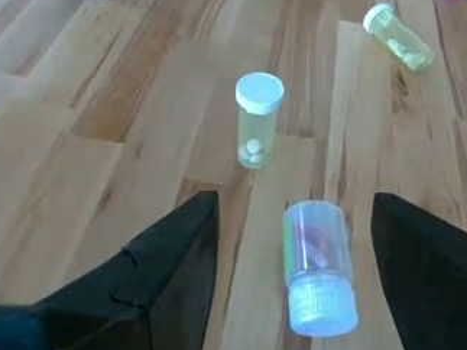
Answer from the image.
Q: Range to the ribbed white cap seen at (321, 295)?
A. 39 cm B. 22 cm C. 69 cm
A: B. 22 cm
Q: How wide does the hand have to open to take the ribbed white cap seen at (321, 295)?
A. 13 cm B. 8 cm C. 5 cm D. 3 cm
A: D. 3 cm
